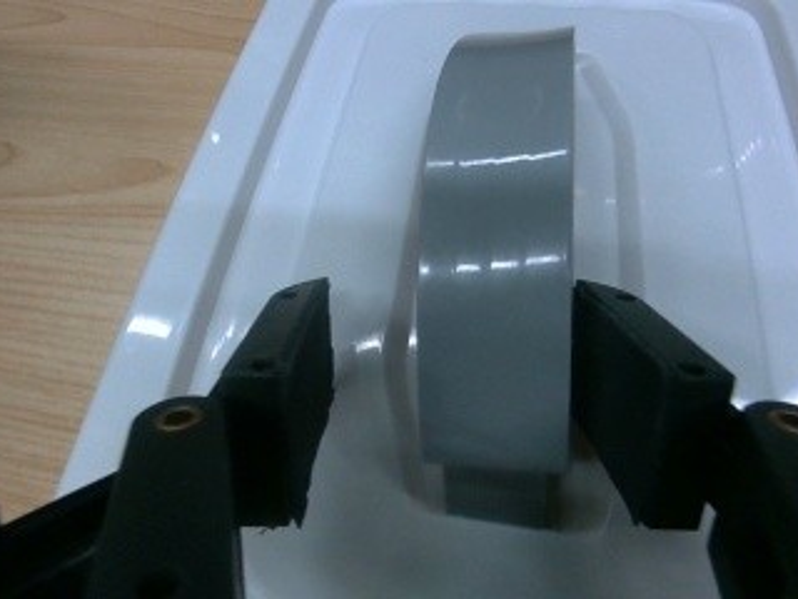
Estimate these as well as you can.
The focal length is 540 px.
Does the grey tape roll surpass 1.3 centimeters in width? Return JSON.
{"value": true}
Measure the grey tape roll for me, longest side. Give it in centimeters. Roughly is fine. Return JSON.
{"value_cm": 9}
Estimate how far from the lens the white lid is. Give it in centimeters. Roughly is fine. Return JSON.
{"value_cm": 13}
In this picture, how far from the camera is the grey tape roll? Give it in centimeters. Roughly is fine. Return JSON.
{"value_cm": 9}
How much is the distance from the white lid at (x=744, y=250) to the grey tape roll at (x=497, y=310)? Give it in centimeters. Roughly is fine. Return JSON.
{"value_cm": 8}
